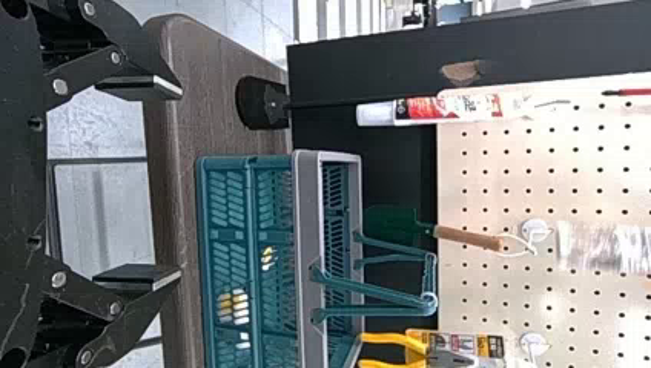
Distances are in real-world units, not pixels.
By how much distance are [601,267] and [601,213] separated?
0.243 ft

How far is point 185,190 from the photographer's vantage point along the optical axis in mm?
388

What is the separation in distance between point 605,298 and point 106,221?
123.1 centimetres

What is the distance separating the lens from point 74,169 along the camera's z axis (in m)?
0.957

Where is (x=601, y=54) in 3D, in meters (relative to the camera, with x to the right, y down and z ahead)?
(0.399, -0.187, 0.477)

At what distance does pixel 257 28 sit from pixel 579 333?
184.4 centimetres

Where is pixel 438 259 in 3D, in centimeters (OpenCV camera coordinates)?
(18.0, 12.4, 53.2)

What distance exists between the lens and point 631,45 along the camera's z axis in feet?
1.527

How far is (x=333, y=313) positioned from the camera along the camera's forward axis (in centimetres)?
35.4

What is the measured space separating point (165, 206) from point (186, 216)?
2.6 cm

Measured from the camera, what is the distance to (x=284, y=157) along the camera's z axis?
388 millimetres

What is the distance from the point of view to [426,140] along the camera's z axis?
55.2cm

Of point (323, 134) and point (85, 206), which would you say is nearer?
point (323, 134)

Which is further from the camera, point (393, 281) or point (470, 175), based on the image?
point (393, 281)

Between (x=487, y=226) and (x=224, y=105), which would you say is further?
(x=487, y=226)

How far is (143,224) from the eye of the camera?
1167mm

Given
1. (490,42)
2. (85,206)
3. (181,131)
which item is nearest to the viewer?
(181,131)

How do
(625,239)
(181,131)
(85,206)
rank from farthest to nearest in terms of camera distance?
(85,206), (625,239), (181,131)

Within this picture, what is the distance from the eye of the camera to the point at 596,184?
457 millimetres

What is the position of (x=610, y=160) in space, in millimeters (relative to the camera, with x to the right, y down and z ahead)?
(388, -31, 449)

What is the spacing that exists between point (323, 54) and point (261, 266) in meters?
0.401

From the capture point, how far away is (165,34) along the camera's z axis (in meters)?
0.369

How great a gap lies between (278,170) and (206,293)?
174 millimetres
